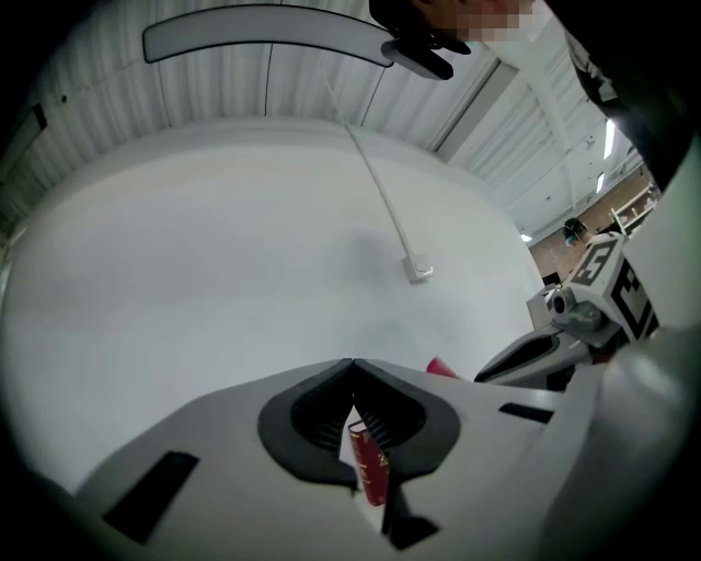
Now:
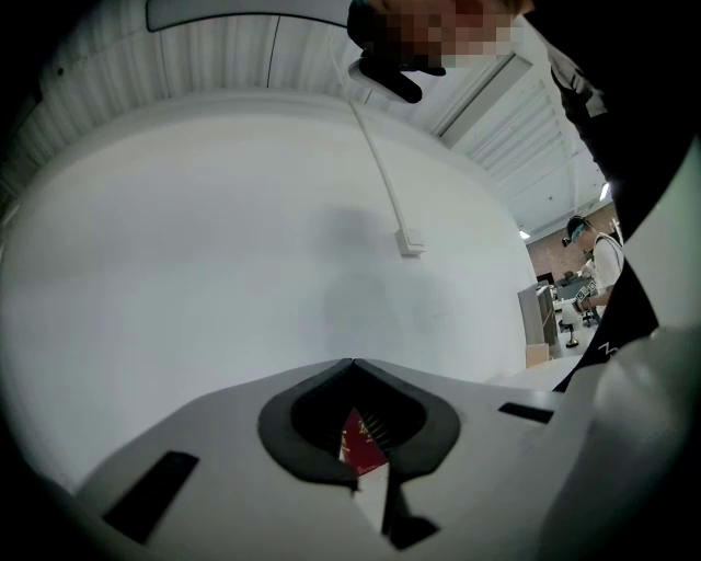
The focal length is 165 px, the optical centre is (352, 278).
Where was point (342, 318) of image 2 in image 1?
[355, 352]
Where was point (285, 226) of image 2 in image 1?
[292, 262]
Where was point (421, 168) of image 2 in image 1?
[420, 187]
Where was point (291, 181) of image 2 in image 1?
[295, 214]
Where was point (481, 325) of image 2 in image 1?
[492, 341]
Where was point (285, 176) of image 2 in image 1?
[288, 210]
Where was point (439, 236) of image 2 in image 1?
[445, 256]
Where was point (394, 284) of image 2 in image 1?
[404, 312]
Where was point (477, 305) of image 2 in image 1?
[486, 321]
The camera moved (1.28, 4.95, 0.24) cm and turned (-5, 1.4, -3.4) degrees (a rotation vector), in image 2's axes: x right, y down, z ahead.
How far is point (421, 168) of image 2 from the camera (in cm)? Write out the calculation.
Match in image 1: (420, 187)
Lens distortion: too large to triangulate
Depth by eye ≈ 71.0 cm
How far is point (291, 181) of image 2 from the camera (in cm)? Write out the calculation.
Match in image 1: (295, 214)
Lens distortion: too large to triangulate
Depth by eye ≈ 43.7 cm
